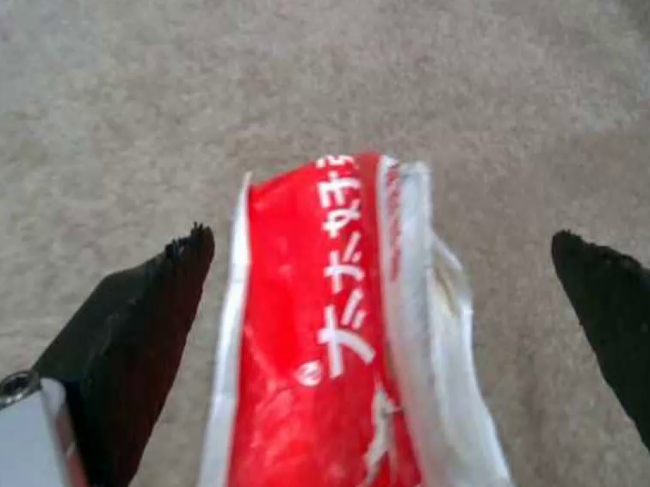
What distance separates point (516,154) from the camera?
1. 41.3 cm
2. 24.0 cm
2
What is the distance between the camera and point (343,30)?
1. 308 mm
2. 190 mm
1
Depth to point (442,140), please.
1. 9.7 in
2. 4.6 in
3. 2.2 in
1
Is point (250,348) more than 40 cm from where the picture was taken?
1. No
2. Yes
1
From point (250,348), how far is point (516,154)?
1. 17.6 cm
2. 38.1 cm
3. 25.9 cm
1
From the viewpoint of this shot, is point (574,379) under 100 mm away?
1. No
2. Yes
1
